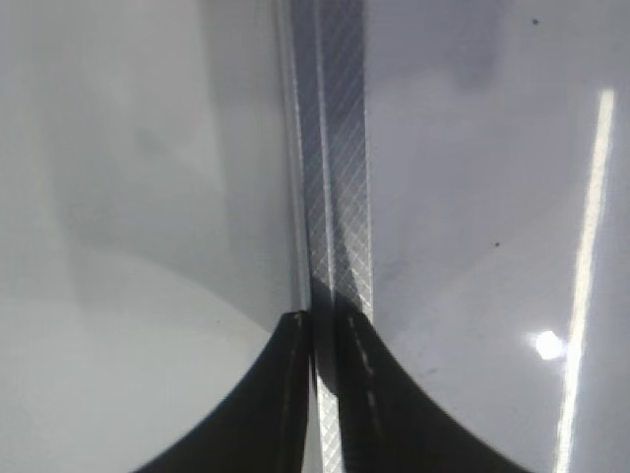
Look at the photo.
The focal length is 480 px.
Of the two, the spot at pixel 516,64 and the spot at pixel 561,293, the farther is the spot at pixel 561,293.
The frame strip at pixel 334,148 sits 12 centimeters from the camera.
Measured from the camera, the spot at pixel 166,130 is 11 centimeters away.
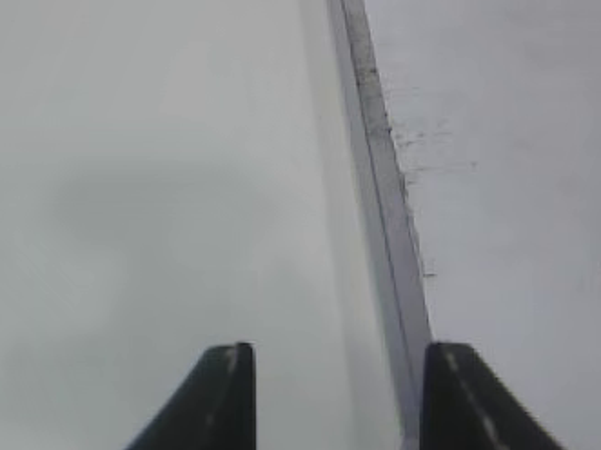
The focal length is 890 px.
Of the two, the spot at pixel 327,340 and the white table at pixel 11,131, the farther is the white table at pixel 11,131.
The spot at pixel 17,8 sits 48 centimeters from the camera.
Measured from the camera, the spot at pixel 28,254 is 39 centimeters away.
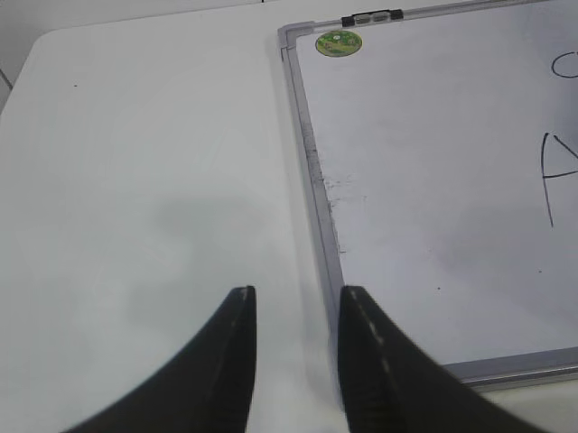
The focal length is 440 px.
Of the two, the board at pixel 433,162 and the spot at pixel 178,41, the farther is the spot at pixel 178,41.
The spot at pixel 453,170 sits 40 centimeters from the camera.
Measured from the camera, the spot at pixel 142,244 is 38 centimeters away.
